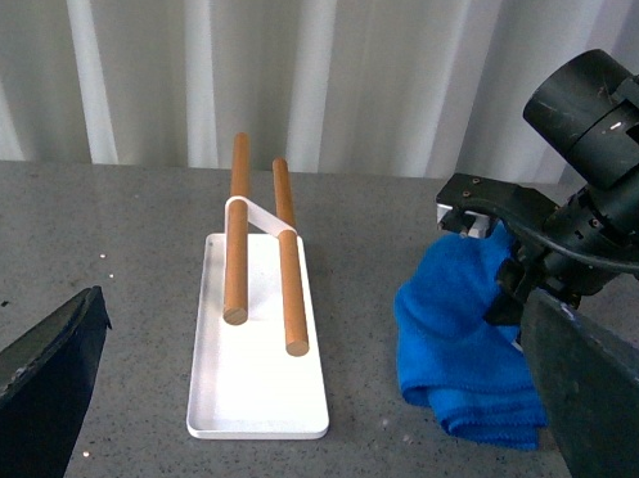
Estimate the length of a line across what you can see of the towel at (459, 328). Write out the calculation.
Actual span ≈ 15.6 cm
Endpoints: (442, 237), (480, 441)
Span in the image = √((480 − 442)² + (441 − 237)²) = 208 px
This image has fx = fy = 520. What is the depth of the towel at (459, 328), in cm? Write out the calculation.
Depth = focal length × actual span / span in the image = 520 × 15.6 / 208 = 39.0 cm
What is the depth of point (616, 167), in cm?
28.3
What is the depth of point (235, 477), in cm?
35.2
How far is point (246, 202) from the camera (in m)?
0.40
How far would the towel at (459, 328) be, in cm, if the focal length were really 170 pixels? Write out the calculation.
Depth = focal length × actual span / span in the image = 170 × 15.6 / 208 = 12.8 cm
